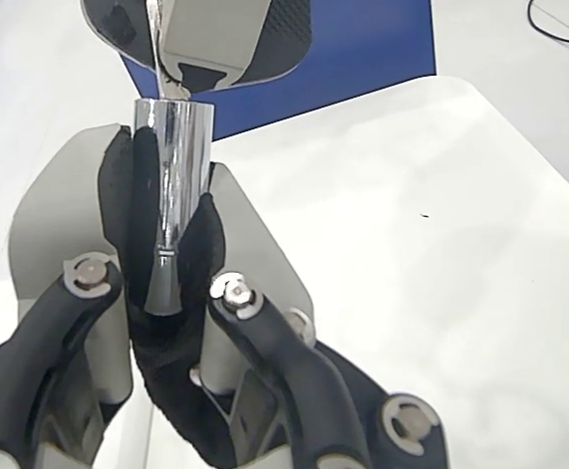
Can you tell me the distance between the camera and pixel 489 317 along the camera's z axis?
0.403 metres

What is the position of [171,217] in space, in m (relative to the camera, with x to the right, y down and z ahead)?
(-0.025, -0.004, 0.105)

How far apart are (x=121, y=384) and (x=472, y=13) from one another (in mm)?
2059

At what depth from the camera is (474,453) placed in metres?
0.344

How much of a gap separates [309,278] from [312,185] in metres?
0.124

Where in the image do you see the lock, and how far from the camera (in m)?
[175, 168], 0.106 m

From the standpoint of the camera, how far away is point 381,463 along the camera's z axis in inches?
3.04

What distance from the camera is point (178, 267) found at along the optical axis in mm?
107

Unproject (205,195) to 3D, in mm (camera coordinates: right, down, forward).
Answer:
(-18, -9, 111)

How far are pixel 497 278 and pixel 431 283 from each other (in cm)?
4.7

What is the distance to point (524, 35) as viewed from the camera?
1.658 m

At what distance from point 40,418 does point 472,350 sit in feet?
1.207

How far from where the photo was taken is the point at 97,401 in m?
0.086

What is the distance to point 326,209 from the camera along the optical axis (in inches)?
20.23

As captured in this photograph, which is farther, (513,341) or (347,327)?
(347,327)

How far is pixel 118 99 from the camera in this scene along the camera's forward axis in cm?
209.5

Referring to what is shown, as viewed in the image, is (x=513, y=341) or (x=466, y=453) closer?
(x=466, y=453)

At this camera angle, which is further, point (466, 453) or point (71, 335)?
point (466, 453)
